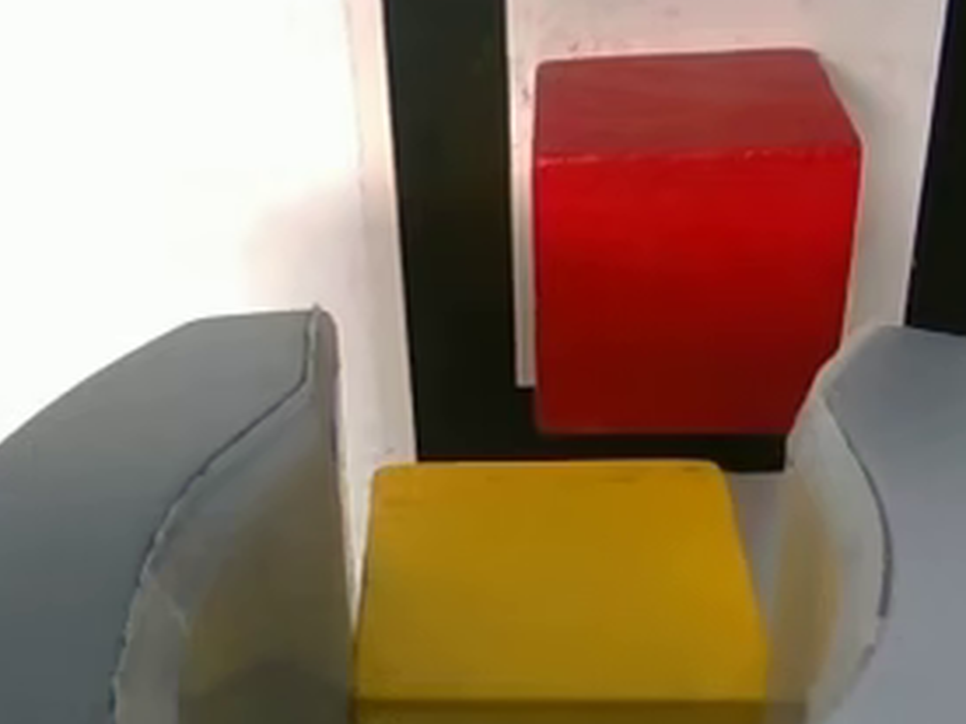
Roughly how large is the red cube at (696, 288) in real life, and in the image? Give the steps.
True span: about 5.4 cm
Edge pixels: (696, 54), (696, 431)
Span in pixels = 431 - 54 = 377 px
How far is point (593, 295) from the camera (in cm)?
17.8
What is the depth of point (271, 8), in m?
0.203
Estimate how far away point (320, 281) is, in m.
0.226
